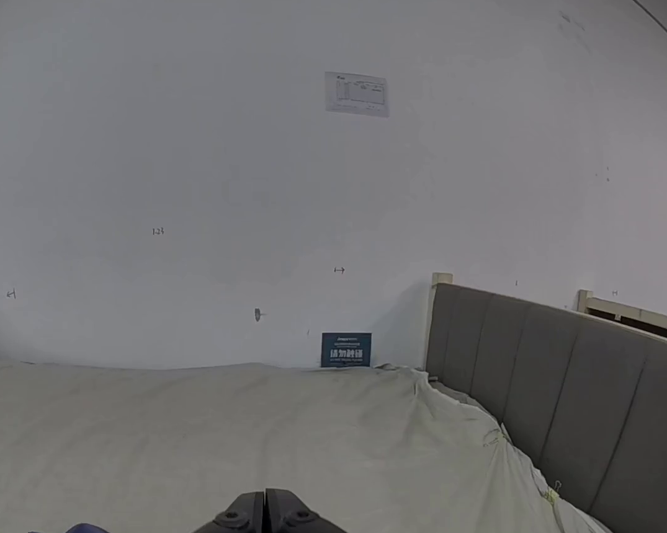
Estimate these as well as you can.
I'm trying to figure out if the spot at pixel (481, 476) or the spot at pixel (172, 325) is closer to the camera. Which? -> spot at pixel (481, 476)
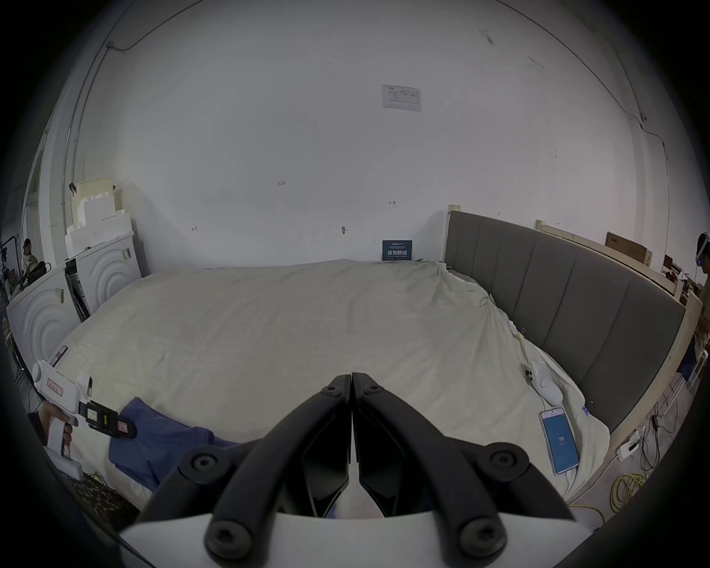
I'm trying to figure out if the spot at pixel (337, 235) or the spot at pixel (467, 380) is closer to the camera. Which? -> spot at pixel (467, 380)
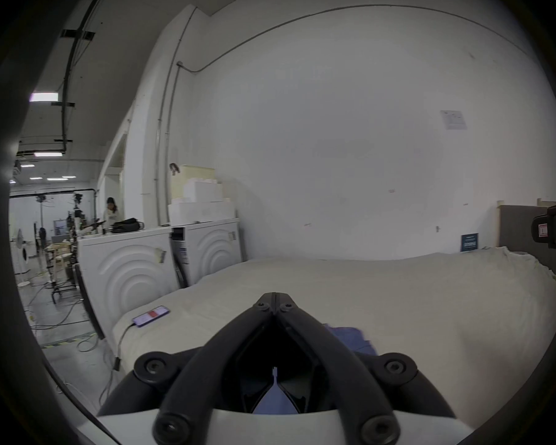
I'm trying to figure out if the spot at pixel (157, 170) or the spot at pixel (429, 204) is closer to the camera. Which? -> spot at pixel (429, 204)
